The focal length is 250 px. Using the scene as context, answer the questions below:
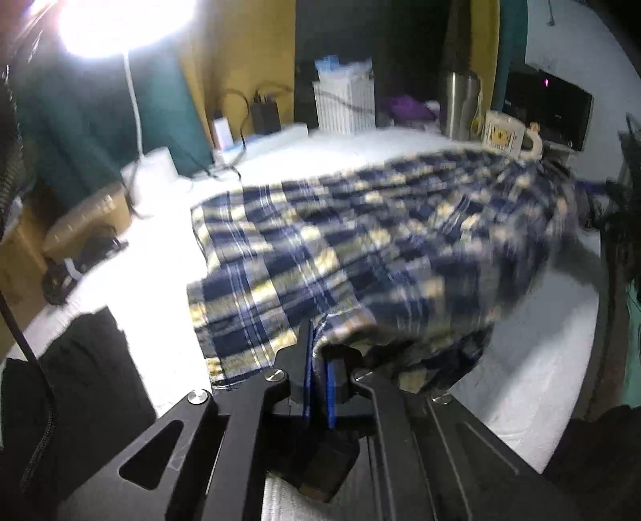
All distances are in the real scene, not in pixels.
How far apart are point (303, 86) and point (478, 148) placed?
0.373 metres

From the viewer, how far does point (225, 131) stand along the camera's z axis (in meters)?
0.362

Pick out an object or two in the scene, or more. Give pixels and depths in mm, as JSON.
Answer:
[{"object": "white table", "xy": [160, 257], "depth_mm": 218}]

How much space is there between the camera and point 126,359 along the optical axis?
0.433 feet

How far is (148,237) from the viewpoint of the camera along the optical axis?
0.813 ft

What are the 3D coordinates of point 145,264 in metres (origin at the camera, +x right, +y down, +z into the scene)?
(-0.183, -0.001, 0.212)

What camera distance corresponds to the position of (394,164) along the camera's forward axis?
28.8cm

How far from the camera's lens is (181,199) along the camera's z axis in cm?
30.7

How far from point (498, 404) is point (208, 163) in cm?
49.4

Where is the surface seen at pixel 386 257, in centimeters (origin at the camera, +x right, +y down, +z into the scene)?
(4.8, -0.6, 17.0)

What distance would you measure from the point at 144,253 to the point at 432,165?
369 millimetres

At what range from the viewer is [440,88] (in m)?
0.353

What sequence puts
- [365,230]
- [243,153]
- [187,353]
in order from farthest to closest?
[243,153], [365,230], [187,353]

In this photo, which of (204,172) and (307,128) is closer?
(204,172)

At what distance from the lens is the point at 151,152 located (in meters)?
0.291

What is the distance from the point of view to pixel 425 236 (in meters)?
0.185

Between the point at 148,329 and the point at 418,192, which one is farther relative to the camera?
the point at 418,192

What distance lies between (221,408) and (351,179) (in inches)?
10.44
